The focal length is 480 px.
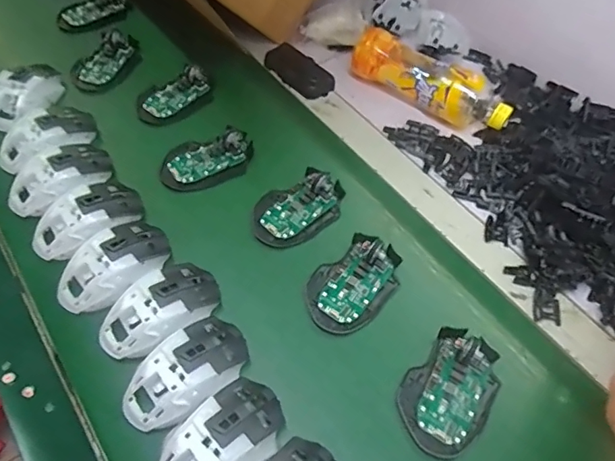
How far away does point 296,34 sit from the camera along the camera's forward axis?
0.707 metres

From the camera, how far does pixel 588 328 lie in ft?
1.623

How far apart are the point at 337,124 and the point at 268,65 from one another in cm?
14.2

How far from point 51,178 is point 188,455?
325 millimetres

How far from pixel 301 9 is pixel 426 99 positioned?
0.748 feet

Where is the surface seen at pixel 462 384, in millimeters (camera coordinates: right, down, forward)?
(140, 140, 442)

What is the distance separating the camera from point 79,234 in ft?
1.551

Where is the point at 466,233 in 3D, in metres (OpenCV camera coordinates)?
(0.179, 0.003, 0.550)

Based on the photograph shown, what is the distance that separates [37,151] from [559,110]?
657 mm

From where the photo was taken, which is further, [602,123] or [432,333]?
[602,123]

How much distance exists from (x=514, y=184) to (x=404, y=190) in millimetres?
130

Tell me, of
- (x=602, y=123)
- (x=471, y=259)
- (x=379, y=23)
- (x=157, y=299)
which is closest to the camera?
(x=157, y=299)

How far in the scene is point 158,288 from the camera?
1.433ft

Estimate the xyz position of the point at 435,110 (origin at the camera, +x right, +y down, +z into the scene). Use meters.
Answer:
(0.167, -0.157, 0.632)

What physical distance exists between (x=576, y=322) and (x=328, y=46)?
0.492m

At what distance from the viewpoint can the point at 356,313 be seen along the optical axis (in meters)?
0.475

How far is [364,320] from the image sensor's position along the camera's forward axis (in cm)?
47.8

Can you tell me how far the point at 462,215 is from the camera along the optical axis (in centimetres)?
56.2

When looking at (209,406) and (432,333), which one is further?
(432,333)

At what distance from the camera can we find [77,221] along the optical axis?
47.4cm

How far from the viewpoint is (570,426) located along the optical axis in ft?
1.430

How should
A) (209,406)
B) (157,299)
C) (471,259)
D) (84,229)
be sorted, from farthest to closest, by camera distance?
(471,259) → (84,229) → (157,299) → (209,406)
